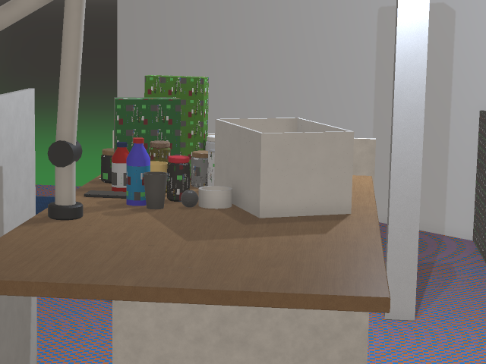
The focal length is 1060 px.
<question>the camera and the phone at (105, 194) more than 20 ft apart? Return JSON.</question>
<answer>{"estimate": false}</answer>
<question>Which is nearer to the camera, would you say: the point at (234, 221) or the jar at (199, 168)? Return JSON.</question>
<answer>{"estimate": "point at (234, 221)"}</answer>
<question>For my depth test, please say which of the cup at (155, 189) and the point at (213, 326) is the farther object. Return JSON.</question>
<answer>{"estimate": "point at (213, 326)"}</answer>
